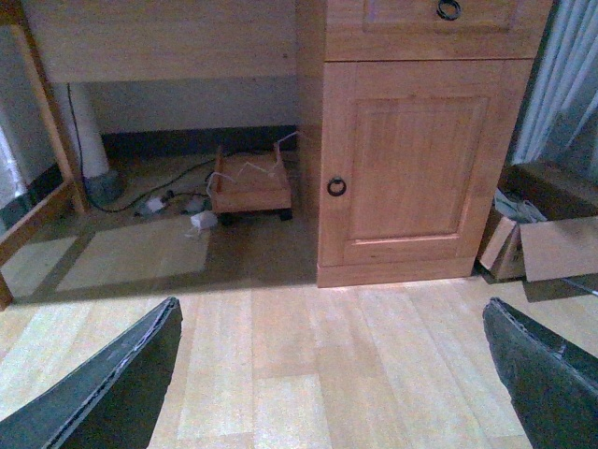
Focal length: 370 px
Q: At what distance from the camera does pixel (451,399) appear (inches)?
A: 26.6 inches
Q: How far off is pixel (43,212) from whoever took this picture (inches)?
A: 45.0 inches
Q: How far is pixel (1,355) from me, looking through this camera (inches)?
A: 30.3 inches
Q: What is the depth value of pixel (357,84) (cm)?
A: 70.7 centimeters
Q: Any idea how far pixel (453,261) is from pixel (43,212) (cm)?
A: 121.0 centimeters
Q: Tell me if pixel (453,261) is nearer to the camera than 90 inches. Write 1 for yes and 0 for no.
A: 1
